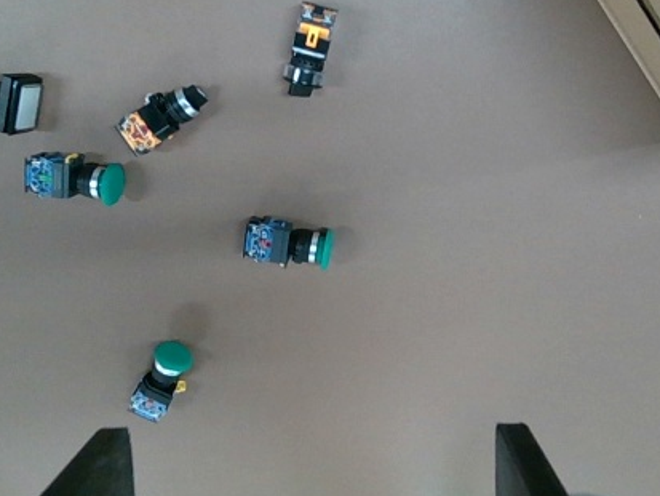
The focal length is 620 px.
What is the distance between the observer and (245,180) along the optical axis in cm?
56.8

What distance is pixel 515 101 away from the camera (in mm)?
532

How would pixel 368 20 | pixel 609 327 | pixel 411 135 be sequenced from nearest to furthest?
pixel 368 20 → pixel 411 135 → pixel 609 327

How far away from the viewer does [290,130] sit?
54.9 centimetres

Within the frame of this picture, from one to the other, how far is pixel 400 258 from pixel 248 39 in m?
0.242

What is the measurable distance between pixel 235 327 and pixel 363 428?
173 mm

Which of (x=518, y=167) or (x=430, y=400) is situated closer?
(x=518, y=167)

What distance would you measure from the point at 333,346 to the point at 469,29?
0.326m

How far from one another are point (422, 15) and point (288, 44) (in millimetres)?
117

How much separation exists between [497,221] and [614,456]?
0.301 meters

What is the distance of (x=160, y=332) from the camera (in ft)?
2.058

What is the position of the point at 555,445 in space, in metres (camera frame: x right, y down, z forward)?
(0.239, 0.209, 0.657)

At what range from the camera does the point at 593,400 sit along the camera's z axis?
2.087 feet

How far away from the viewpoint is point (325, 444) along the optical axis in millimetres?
667

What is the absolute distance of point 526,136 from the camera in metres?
0.543

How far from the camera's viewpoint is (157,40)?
0.527 m

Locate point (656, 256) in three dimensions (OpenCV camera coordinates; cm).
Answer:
(31.2, 0.8, 57.8)

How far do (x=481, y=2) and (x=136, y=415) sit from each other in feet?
1.727

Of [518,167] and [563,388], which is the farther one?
[563,388]

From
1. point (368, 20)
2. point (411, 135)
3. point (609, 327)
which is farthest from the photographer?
point (609, 327)

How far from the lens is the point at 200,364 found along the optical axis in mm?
638

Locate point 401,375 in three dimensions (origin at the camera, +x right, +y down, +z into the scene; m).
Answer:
(0.073, 0.128, 0.634)

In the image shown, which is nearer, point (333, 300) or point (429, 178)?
point (429, 178)
